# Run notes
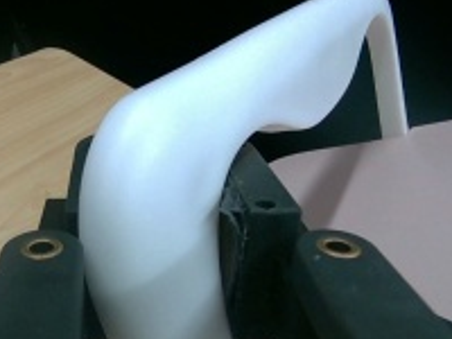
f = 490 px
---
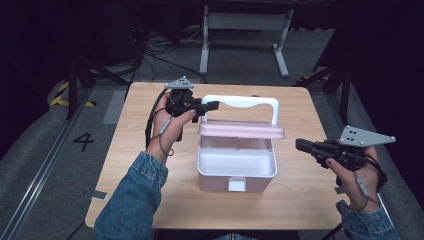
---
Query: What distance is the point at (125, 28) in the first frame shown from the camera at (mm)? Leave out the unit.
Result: 1148
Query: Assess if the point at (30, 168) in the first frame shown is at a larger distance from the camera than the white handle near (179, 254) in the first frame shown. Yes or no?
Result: Yes
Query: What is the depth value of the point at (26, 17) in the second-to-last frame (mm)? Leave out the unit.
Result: 1299
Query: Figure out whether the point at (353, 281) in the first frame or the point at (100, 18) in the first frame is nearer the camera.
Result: point at (353, 281) in the first frame
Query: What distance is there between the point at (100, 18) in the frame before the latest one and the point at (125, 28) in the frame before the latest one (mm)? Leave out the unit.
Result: 81
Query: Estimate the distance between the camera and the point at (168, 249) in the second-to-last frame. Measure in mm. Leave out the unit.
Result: 85
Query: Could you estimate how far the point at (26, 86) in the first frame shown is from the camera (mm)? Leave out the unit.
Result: 526
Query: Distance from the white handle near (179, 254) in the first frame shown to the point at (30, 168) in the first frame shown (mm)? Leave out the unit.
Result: 382
